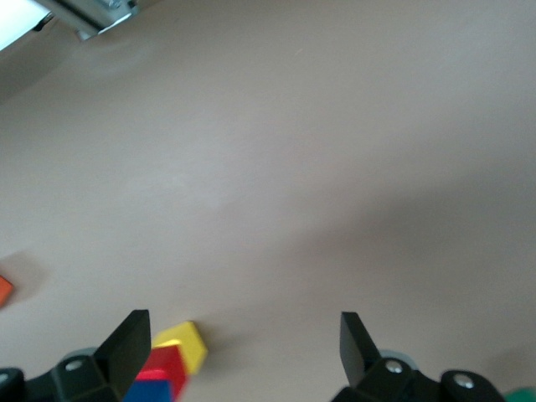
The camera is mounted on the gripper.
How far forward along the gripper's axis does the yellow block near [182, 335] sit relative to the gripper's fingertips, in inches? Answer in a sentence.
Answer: To be level with the yellow block near [182, 335], the gripper must still advance 9.1 inches.
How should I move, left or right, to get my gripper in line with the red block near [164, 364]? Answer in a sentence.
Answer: From the hand's current position, the red block near [164, 364] is to the left.
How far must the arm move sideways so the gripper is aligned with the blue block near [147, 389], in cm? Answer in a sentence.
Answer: Relative to the jaws, the side-to-side position of the blue block near [147, 389] is 11.5 centimetres left.
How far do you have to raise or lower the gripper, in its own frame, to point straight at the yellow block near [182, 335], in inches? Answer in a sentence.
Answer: For the arm to point straight at the yellow block near [182, 335], its up/down shift in the end effector's frame is 5.4 inches down.
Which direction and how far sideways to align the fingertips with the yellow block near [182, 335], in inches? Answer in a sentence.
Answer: Relative to the jaws, the side-to-side position of the yellow block near [182, 335] is 3.8 inches left.
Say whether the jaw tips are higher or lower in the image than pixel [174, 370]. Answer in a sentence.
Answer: In the image, the jaw tips appear higher than pixel [174, 370].
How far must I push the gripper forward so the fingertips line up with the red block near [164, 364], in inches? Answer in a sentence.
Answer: Depth-wise, along the approach, the red block near [164, 364] lies in front of the fingers by 6.8 inches.
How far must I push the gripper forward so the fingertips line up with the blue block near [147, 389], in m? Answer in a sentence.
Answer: Projected onto the approach axis, the distance from the fingertips to the blue block near [147, 389] comes to 0.154 metres.
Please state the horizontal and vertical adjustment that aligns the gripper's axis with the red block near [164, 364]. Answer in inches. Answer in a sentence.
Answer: The sideways and vertical offset from the gripper's axis to the red block near [164, 364] is 4.0 inches left and 5.4 inches down.
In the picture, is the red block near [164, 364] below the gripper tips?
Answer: Yes.
